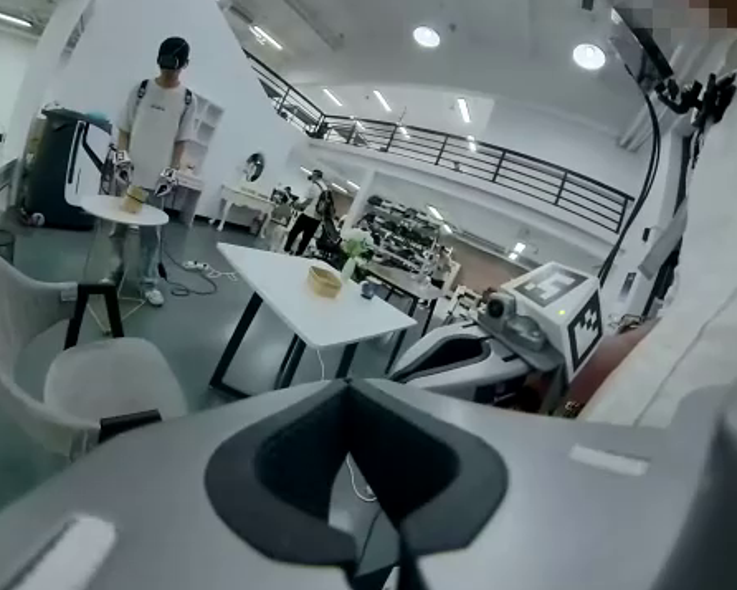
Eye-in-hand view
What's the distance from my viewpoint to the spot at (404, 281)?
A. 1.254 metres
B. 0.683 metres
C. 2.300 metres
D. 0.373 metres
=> C
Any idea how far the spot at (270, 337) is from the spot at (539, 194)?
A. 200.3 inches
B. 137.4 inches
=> A
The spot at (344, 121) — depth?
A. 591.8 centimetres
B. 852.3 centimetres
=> A
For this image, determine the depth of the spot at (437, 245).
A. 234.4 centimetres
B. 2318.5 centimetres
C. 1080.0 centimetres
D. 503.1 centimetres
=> D
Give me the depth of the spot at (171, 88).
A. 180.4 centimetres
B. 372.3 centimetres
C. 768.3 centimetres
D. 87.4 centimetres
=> D
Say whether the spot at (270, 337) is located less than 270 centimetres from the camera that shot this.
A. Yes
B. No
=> A
